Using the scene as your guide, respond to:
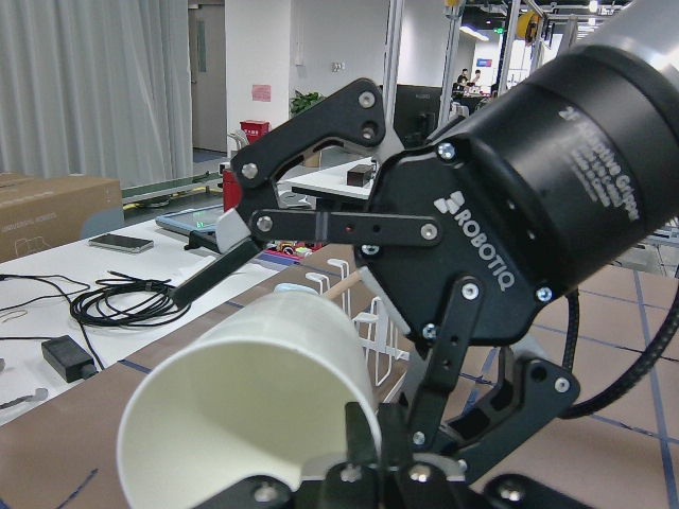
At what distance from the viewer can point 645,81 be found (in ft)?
0.508

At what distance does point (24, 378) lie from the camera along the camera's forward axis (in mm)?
790

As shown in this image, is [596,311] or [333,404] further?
[596,311]

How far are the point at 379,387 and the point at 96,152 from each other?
3845mm

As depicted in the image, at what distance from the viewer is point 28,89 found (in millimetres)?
3304

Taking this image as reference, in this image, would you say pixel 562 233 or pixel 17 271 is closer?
pixel 562 233

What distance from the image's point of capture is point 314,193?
2.250 metres

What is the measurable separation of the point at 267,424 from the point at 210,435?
0.085 ft

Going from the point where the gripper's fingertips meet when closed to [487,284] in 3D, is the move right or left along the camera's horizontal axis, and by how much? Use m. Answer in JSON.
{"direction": "right", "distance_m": 0.041}

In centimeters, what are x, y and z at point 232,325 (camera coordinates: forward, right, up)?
(17.4, -3.9, -2.4)

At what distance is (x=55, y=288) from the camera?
1.096 m

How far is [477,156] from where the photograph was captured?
165 millimetres

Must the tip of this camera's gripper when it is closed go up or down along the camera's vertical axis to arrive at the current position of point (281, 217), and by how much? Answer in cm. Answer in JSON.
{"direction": "up", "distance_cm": 7.1}

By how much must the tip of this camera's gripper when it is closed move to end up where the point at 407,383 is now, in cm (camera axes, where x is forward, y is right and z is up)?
(3.7, 1.4, 0.7)

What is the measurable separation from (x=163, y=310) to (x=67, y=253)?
0.459 metres

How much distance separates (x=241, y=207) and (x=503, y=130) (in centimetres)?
9.3

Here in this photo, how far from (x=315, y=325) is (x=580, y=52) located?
133mm

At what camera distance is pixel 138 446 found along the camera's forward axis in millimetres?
158

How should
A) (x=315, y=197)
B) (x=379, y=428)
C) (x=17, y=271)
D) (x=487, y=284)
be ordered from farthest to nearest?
(x=315, y=197) → (x=17, y=271) → (x=487, y=284) → (x=379, y=428)

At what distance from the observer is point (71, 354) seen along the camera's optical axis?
0.811 metres

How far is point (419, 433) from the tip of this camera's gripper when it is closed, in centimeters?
2.5

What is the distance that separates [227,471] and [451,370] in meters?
0.092

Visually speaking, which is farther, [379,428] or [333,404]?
[333,404]

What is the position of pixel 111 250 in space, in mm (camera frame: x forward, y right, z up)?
(1329, -622, 16)

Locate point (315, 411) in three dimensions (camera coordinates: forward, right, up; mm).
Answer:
(207, -11, -65)

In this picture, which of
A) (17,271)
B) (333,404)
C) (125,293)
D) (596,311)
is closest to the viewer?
(333,404)

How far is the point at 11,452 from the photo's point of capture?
0.544 m
